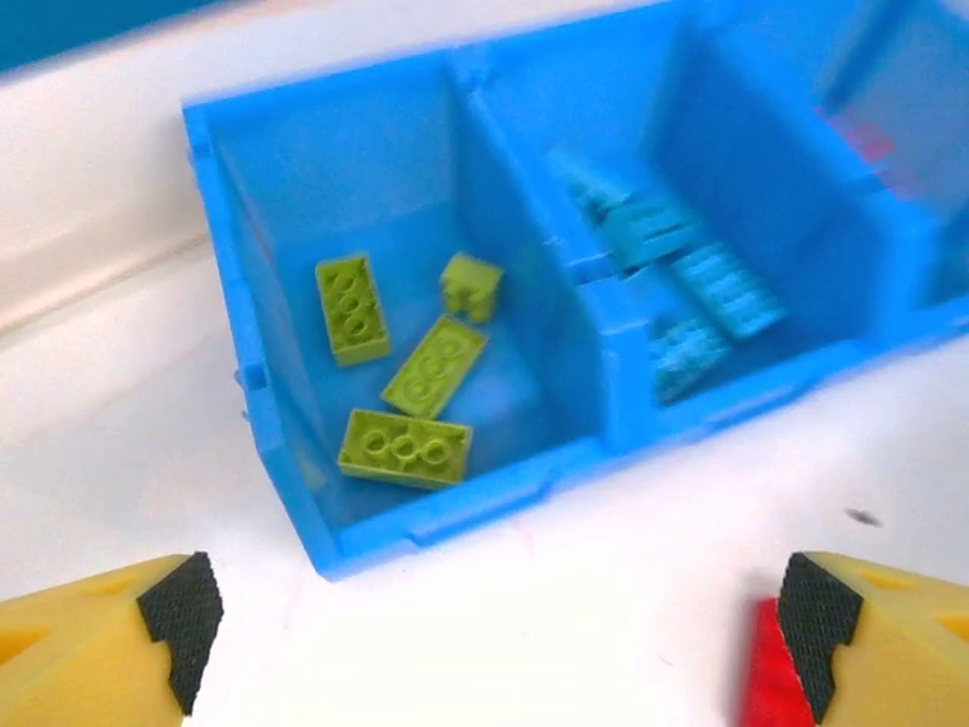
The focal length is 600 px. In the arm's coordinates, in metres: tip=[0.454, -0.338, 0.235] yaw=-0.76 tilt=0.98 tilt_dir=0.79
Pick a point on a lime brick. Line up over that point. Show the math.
Lime brick: pixel (391, 447)
Where the gripper would land: (481, 666)
Gap right in the picture ≈ -0.048 m
Gap up in the picture ≈ 0.101 m
Picture right, in the arm's axes = (cos(yaw), sin(yaw)) = (cos(-0.76), sin(-0.76)) = (0.725, -0.689)
Picture up, in the arm's axes = (-sin(yaw), cos(yaw)) = (0.689, 0.725)
Move = gap right × picture right + gap up × picture up = -0.048 × (0.725, -0.689) + 0.101 × (0.689, 0.725) = (0.035, 0.106) m
Goal = tip + move = (0.454, -0.338) + (0.035, 0.106) = (0.489, -0.232) m
Distance to move = √(0.035² + 0.106²) = 0.112 m
Lined up before the move (within 0.02 m)? 0.112 ≥ 0.02, so no
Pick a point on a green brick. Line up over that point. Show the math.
Green brick: pixel (442, 359)
Where the gripper would land: (481, 666)
Gap right in the picture ≈ -0.023 m
Gap up in the picture ≈ 0.156 m
Picture right, in the arm's axes = (cos(yaw), sin(yaw)) = (cos(-0.76), sin(-0.76)) = (0.725, -0.689)
Picture up, in the arm's axes = (-sin(yaw), cos(yaw)) = (0.689, 0.725)
Move = gap right × picture right + gap up × picture up = -0.023 × (0.725, -0.689) + 0.156 × (0.689, 0.725) = (0.091, 0.129) m
Goal = tip + move = (0.454, -0.338) + (0.091, 0.129) = (0.545, -0.209) m
Distance to move = √(0.091² + 0.129²) = 0.158 m
Lined up before the move (within 0.02 m)? 0.158 ≥ 0.02, so no
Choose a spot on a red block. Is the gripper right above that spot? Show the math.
Red block: pixel (775, 703)
Where the gripper would land: (481, 666)
Gap right in the picture ≈ 0.130 m
Gap up in the picture ≈ -0.017 m
Picture right, in the arm's axes = (cos(yaw), sin(yaw)) = (cos(-0.76), sin(-0.76)) = (0.725, -0.689)
Picture up, in the arm's axes = (-sin(yaw), cos(yaw)) = (0.689, 0.725)
Move = gap right × picture right + gap up × picture up = 0.130 × (0.725, -0.689) + (-0.017) × (0.689, 0.725) = (0.083, -0.102) m
Goal = tip + move = (0.454, -0.338) + (0.083, -0.102) = (0.537, -0.440) m
Distance to move = √(0.083² + (-0.102)²) = 0.132 m
Lined up (within 0.02 m)? 0.132 ≥ 0.02, so no
